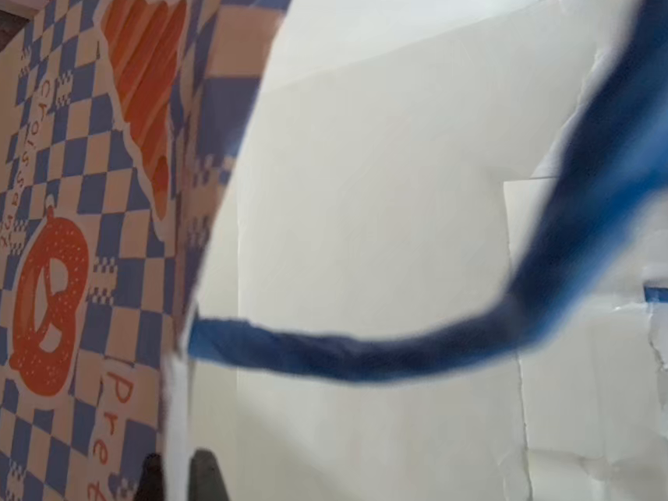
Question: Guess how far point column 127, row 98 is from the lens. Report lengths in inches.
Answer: 4.6 inches

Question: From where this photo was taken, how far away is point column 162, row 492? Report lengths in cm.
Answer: 8.1 centimeters

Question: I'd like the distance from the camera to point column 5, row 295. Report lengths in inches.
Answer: 6.6 inches

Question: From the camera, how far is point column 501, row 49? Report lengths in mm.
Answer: 221 millimeters

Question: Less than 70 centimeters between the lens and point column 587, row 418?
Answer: yes

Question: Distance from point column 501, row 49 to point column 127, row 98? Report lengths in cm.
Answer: 15.6 centimeters

